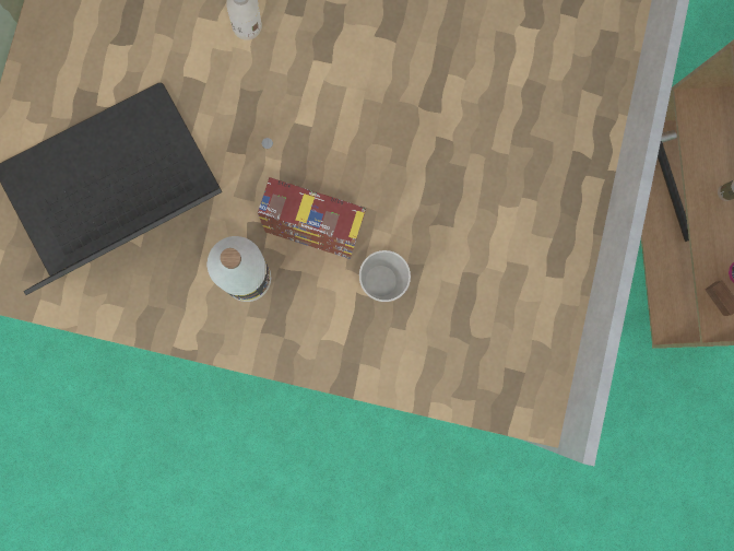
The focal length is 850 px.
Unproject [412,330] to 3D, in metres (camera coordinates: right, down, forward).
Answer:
(0.084, 0.102, 1.582)

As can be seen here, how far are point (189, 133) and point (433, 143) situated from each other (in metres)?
0.456

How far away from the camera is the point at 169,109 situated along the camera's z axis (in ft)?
5.198

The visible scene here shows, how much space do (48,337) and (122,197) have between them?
930 mm

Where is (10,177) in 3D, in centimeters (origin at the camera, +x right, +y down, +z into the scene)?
(-65.0, -17.8, 155.5)

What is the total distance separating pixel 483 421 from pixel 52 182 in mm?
903

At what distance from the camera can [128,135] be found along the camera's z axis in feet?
5.168

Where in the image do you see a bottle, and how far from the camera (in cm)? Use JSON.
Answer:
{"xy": [239, 268], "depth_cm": 129.2}

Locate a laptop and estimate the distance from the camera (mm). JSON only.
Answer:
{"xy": [106, 180], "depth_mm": 1564}

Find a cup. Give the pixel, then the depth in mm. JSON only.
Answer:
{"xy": [385, 276], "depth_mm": 1585}

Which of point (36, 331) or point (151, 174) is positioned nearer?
point (151, 174)

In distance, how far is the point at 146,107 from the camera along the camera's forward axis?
1.582 meters

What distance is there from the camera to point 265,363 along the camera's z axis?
156.1 cm

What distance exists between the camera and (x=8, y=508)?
2.280 m

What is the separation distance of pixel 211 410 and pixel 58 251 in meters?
0.900

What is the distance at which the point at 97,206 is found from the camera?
61.38 inches

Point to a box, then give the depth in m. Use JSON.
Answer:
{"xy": [310, 218], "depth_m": 1.379}

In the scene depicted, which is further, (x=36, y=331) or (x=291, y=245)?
(x=36, y=331)

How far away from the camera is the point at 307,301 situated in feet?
5.171

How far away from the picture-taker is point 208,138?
5.234 ft
